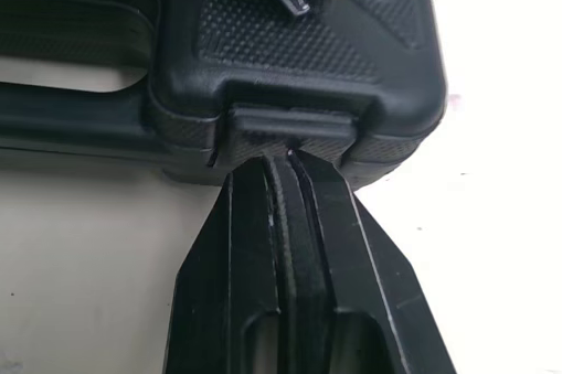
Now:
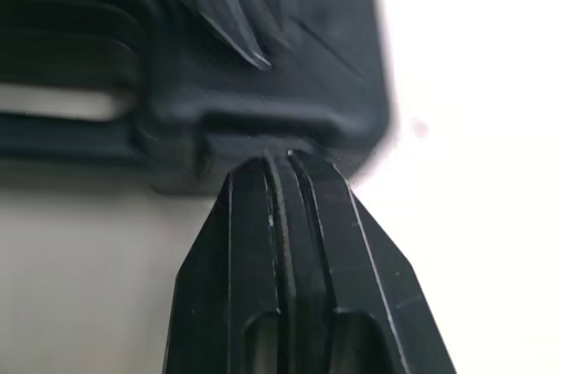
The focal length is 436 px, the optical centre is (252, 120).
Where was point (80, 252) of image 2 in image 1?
[85, 240]
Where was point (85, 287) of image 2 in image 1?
[91, 278]
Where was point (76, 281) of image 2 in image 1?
[81, 272]
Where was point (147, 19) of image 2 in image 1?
out of view
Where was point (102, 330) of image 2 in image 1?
[108, 325]
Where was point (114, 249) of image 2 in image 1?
[122, 238]
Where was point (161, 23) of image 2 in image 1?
out of view
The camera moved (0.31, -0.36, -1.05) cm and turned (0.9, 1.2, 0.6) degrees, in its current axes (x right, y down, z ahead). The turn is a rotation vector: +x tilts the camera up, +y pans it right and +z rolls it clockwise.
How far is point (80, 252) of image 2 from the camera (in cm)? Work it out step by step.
Match in image 1: (85, 240)
Lens distortion: small
Corrected for the turn = (85, 240) rotated by (-0.9, -1.2, -0.6) degrees = (75, 250)
Parallax in x = 75 - 80 = -5 px, too small to triangulate
Depth by eye ~ 12.6 cm
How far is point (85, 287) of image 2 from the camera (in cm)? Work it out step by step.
Match in image 1: (91, 278)
Lens distortion: small
Corrected for the turn = (91, 278) rotated by (-0.9, -1.2, -0.6) degrees = (81, 289)
Parallax in x = 81 - 85 = -4 px, too small to triangulate
Depth by eye ~ 12.3 cm
